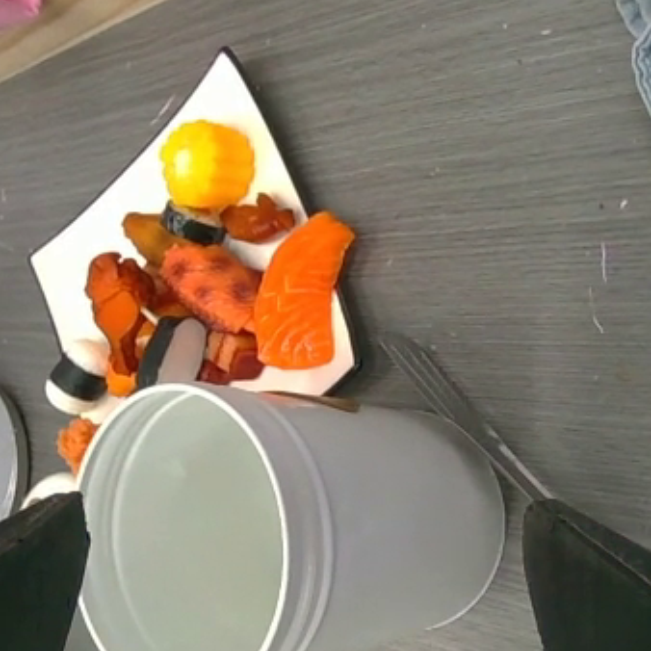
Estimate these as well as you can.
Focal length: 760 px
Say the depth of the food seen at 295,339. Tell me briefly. I'd estimate 378 millimeters.
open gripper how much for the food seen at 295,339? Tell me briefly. Around 37 millimeters across.
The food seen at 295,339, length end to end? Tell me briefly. It measures roughly 77 millimeters.
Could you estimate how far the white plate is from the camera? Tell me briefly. Somewhere near 428 millimeters.
